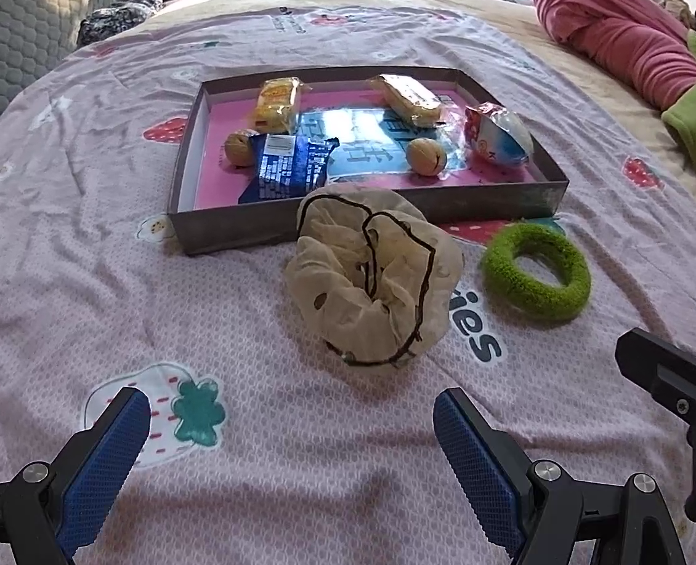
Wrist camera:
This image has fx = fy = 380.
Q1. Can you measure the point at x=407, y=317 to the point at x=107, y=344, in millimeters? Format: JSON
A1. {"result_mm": 164}

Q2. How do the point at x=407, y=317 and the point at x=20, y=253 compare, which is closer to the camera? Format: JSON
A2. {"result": "point at x=407, y=317"}

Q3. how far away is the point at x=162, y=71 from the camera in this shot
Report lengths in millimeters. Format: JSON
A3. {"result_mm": 438}

